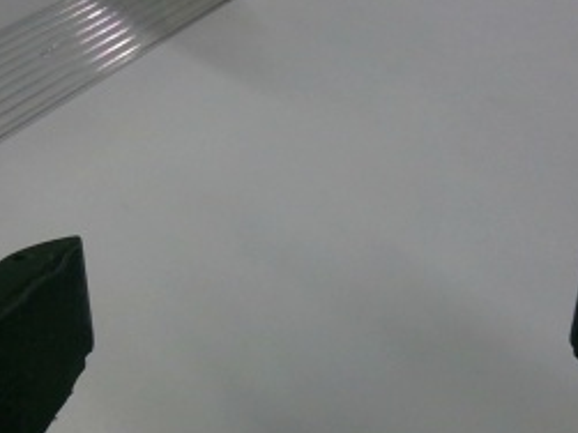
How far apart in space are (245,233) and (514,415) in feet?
0.398

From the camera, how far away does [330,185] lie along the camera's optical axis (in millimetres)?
229

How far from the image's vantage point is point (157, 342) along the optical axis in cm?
18.7

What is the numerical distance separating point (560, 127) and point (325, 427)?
0.182 metres

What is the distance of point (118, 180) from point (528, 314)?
0.609 ft

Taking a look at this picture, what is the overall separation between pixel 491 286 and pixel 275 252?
0.283ft

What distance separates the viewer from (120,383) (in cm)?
17.8

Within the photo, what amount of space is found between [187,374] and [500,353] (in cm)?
11.2

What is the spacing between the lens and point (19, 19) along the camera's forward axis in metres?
0.327

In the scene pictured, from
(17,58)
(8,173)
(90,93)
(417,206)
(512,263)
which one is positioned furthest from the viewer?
(17,58)

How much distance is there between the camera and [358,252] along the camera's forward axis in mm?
207

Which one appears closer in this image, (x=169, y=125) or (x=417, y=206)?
(x=417, y=206)

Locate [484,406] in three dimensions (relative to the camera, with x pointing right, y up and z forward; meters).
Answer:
(0.066, -0.064, 0.167)

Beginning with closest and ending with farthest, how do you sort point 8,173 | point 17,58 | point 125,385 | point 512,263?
point 125,385
point 512,263
point 8,173
point 17,58

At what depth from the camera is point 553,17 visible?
0.299m

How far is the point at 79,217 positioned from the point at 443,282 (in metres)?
0.160

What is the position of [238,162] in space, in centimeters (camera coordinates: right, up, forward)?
(-2.4, 2.6, 24.1)

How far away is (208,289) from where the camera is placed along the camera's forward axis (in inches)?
7.87

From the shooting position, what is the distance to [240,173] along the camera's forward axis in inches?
9.29

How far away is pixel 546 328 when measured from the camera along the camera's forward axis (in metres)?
0.182

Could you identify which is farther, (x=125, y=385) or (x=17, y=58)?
(x=17, y=58)

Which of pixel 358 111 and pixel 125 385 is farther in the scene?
pixel 358 111

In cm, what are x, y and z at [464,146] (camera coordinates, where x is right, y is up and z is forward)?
(8.3, 3.3, 23.9)
